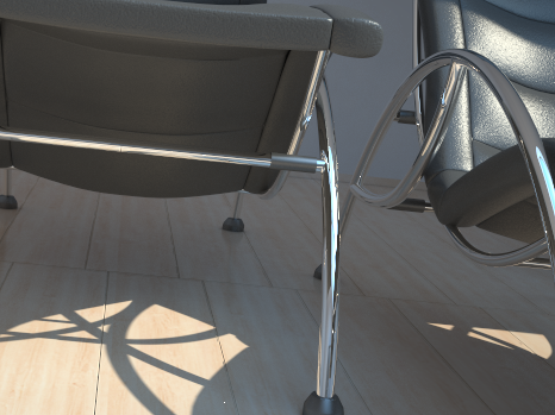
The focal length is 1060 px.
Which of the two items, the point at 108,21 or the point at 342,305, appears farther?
the point at 342,305

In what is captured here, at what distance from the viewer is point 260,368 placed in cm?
212

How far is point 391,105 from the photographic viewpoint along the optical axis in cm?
244

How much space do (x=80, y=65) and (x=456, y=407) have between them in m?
0.97

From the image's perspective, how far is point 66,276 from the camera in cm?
264

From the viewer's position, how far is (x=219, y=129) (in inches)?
87.9

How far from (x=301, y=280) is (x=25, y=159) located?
3.04 ft

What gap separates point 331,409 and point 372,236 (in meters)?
1.96

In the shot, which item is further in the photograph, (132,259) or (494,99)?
(132,259)

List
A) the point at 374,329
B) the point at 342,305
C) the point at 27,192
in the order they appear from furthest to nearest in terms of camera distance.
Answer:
the point at 27,192
the point at 342,305
the point at 374,329

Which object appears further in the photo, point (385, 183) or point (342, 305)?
point (385, 183)

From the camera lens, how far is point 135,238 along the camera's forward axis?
322 centimetres

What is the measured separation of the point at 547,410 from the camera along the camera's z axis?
6.90 feet

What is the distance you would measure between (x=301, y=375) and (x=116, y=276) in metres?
0.77

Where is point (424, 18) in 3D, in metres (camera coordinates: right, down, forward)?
(0.33, -0.43, 2.45)

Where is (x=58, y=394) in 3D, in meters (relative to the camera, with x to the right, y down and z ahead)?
(-0.38, 0.33, 1.82)

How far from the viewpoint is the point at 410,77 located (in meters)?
2.29

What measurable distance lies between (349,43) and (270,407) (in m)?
0.76

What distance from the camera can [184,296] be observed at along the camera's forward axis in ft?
8.52

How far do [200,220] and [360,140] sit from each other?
1666 millimetres

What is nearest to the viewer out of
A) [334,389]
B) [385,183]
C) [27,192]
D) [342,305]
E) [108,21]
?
[108,21]

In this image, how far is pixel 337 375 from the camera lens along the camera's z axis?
2.14m

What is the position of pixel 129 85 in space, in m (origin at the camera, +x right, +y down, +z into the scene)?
(-0.29, -0.24, 2.05)
